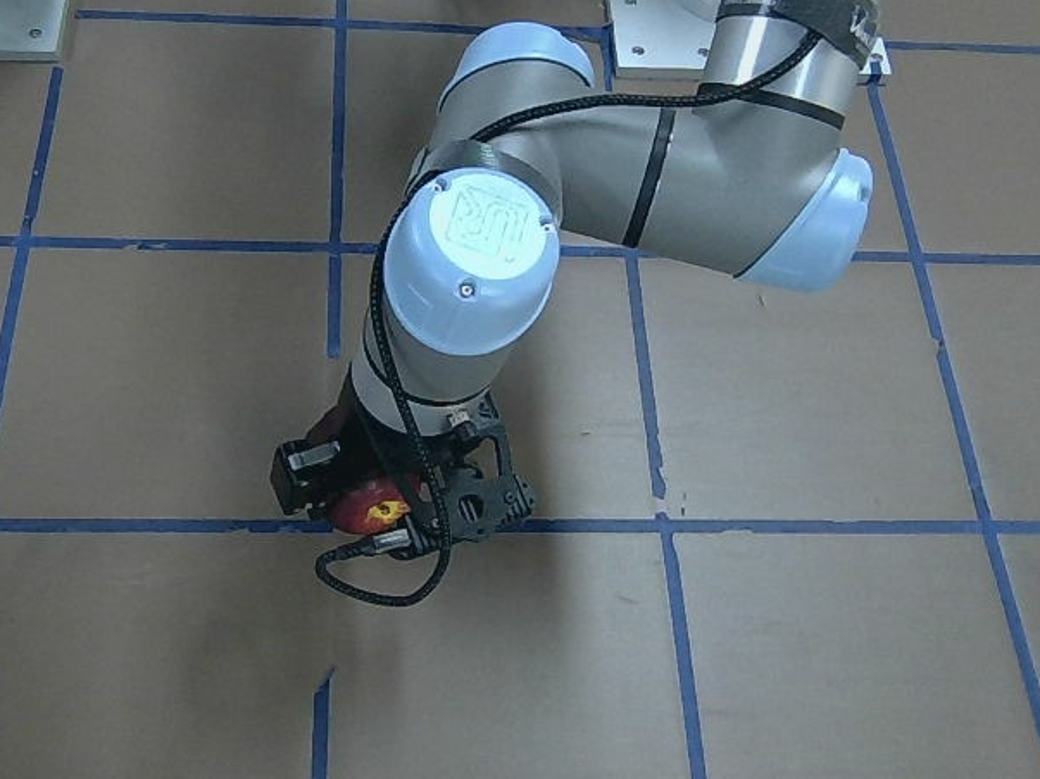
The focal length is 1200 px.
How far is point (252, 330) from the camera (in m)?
0.933
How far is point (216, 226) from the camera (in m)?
0.975
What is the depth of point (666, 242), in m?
0.610
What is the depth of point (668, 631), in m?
0.827
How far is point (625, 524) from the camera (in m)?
0.864
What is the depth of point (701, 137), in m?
0.597
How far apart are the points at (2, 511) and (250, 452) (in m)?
0.177
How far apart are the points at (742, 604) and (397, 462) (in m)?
0.321
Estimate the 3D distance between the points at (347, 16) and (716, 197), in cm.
59.3
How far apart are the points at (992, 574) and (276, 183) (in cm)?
62.4
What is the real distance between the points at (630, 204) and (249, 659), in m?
0.409
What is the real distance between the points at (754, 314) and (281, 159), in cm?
40.8
